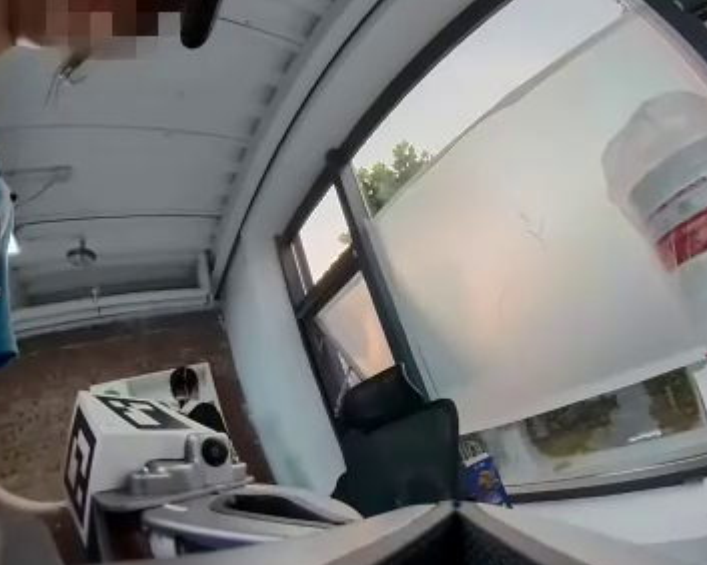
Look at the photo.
(1) the surface at <199, 279> or the surface at <333, 373> nearer to camera
(A) the surface at <333, 373>
(B) the surface at <199, 279>
Solution: A
(2) How much distance separates the camera from the surface at <325, 355>?
(A) 366 cm
(B) 221 cm
(C) 1002 cm
(D) 605 cm
Solution: B
(3) which of the surface at <413, 129> and the surface at <641, 439> does the camera see from farther away
(A) the surface at <641, 439>
(B) the surface at <413, 129>
Solution: B
(4) How far is the surface at <483, 305> from where the picture was taken?
(A) 117 cm
(B) 320 cm
(C) 71 cm
(D) 194 cm
Solution: A
(5) How much distance separates the camera from the surface at <537, 443>?
(A) 69 cm
(B) 102 cm
Solution: B
